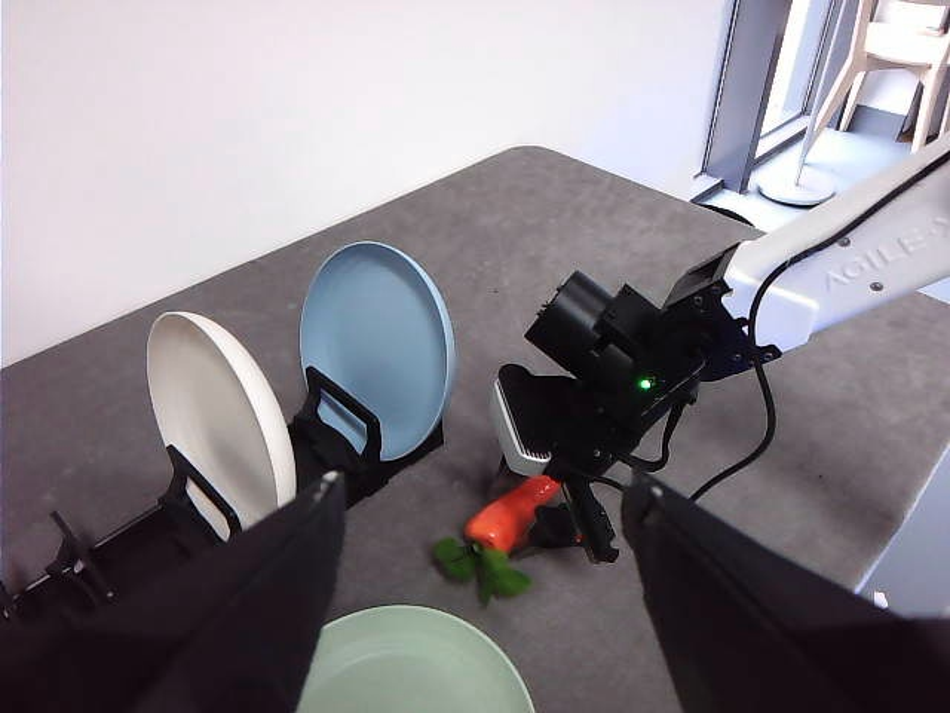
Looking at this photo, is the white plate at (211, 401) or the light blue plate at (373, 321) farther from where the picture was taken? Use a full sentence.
Between the white plate at (211, 401) and the light blue plate at (373, 321), the more distant from the lens is the light blue plate.
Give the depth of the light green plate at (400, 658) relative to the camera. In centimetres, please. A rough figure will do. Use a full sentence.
From the viewpoint of this photo, the light green plate at (400, 658) is 50 cm away.
